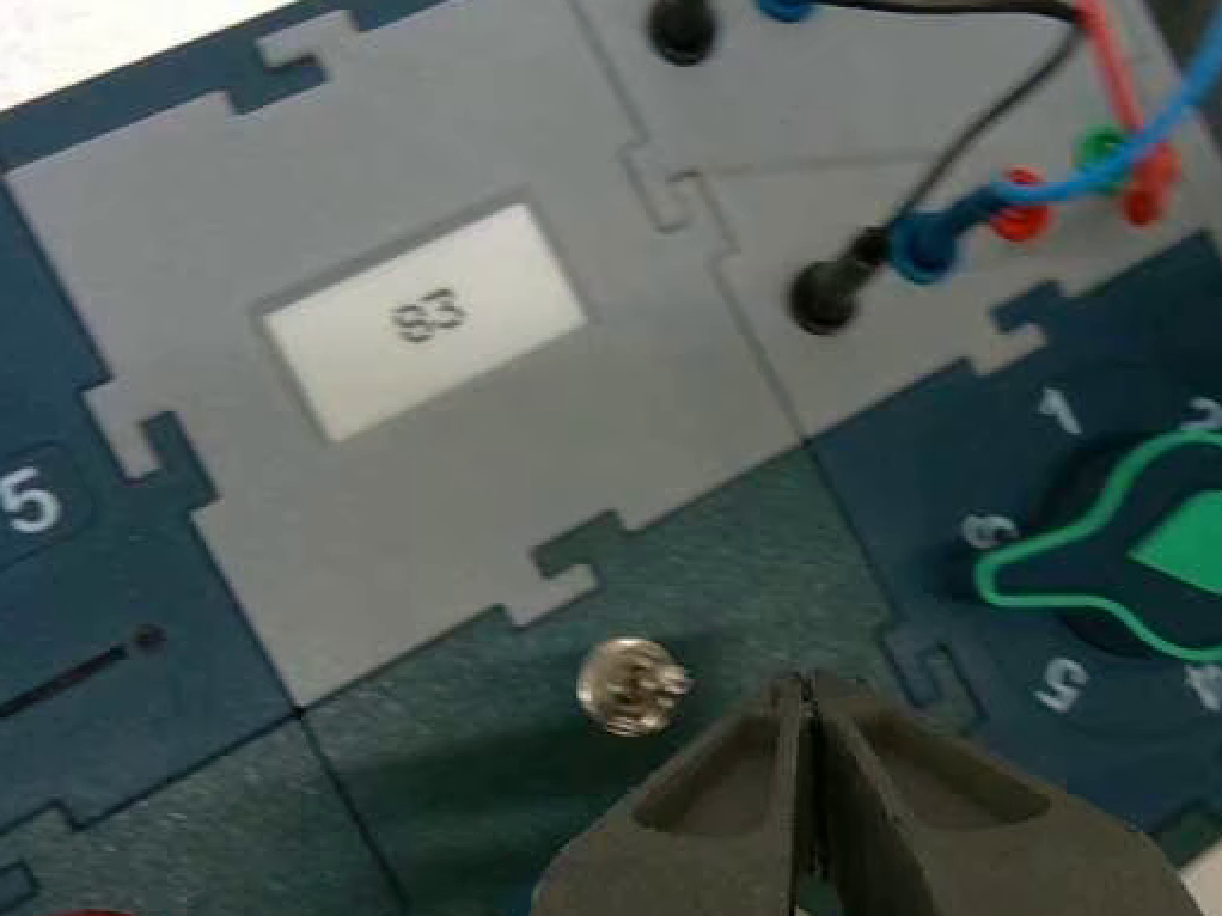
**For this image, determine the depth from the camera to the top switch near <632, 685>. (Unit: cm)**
18.2cm or so.

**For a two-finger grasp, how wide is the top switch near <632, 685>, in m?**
Something like 0.019m.

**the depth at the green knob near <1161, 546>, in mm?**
That's 183mm.

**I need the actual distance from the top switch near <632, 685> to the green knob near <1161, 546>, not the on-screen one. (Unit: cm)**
9.7cm

